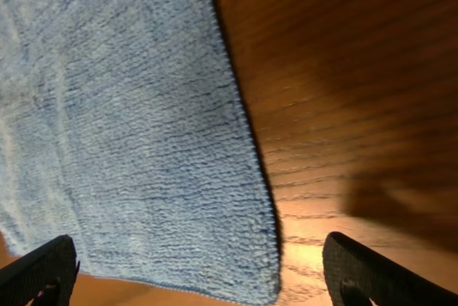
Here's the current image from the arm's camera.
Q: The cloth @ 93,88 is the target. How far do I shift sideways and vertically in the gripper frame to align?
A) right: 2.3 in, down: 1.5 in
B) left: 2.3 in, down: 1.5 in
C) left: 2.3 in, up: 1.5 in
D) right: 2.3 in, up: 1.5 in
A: C) left: 2.3 in, up: 1.5 in
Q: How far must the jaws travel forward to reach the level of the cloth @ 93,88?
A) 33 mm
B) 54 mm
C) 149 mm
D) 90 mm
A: D) 90 mm
